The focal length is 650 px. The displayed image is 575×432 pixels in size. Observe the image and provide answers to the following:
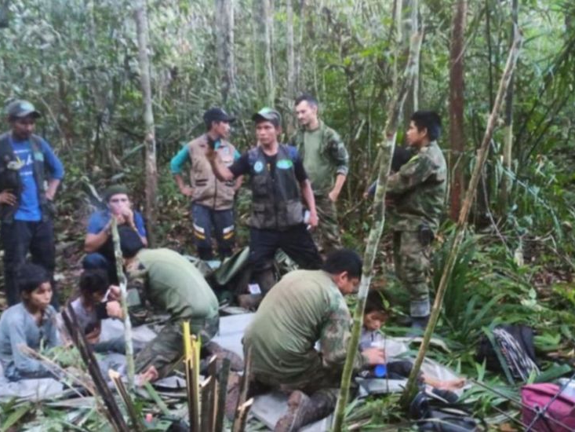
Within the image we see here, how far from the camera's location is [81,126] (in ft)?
26.1

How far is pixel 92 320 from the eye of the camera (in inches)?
177

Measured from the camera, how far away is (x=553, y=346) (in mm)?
4480

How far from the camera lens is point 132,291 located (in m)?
4.81

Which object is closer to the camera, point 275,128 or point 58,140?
point 275,128

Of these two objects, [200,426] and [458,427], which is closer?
[200,426]

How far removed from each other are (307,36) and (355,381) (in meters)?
6.35

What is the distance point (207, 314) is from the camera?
14.1 ft

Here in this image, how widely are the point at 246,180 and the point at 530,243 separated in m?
3.17

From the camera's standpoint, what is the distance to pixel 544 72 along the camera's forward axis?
21.6ft

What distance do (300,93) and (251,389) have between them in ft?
17.9

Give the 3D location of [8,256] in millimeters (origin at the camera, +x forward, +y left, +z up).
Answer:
(4995, 2160, -312)

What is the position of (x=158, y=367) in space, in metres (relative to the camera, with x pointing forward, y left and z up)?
(4.17, 0.83, -0.97)

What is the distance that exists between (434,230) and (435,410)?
1.71 meters

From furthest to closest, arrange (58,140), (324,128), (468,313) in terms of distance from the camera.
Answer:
(58,140) > (324,128) > (468,313)

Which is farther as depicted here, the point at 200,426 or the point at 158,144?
the point at 158,144

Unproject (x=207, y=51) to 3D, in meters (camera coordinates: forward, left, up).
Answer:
(9.75, 1.20, 2.46)

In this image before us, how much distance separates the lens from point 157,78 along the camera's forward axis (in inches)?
365

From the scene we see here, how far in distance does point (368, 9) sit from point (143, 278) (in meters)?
6.64

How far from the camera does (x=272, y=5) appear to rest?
34.0 feet

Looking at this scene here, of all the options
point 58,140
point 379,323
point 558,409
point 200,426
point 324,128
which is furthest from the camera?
point 58,140

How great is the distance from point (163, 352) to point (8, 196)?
5.85 ft

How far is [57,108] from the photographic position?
7878 mm
